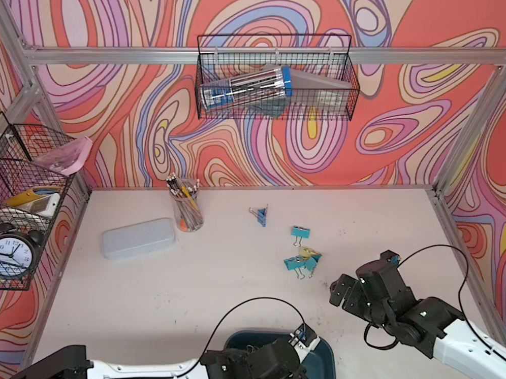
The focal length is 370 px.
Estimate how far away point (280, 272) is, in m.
1.022
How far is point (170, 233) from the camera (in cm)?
108.0
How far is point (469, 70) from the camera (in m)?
0.965
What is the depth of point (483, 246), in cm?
105.0
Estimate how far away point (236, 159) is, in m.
1.185
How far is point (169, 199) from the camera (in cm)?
102.1
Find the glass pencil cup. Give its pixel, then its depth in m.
(188, 208), 1.054 m
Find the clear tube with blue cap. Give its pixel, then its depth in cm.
(274, 83), 79.4 cm
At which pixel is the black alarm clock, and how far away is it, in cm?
(10, 254), 69.0 cm
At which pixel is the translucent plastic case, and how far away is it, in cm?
(138, 238), 108.6 cm
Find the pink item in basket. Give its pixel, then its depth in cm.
(67, 159), 78.5 cm
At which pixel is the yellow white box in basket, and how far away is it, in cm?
(43, 200), 75.9 cm
